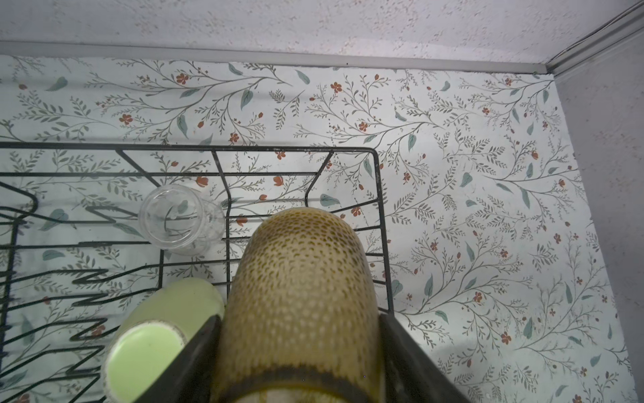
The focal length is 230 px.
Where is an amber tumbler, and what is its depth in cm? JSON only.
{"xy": [300, 336], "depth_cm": 7.1}
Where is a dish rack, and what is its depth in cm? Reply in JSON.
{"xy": [65, 343], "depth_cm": 26.0}
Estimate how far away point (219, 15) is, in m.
0.324
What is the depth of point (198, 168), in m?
0.318
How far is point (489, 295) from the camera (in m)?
0.373
